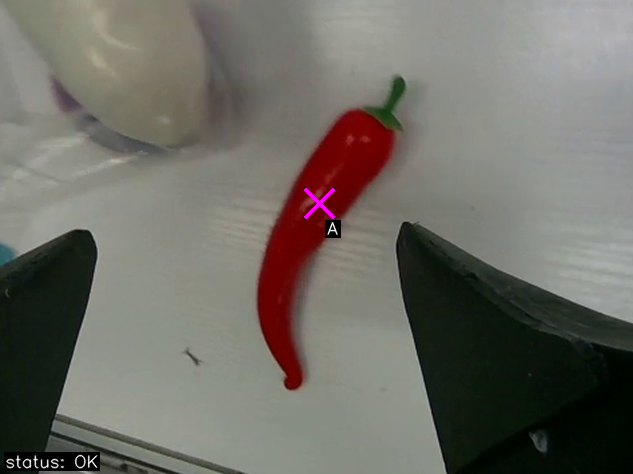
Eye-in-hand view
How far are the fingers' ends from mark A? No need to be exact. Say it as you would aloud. four inches
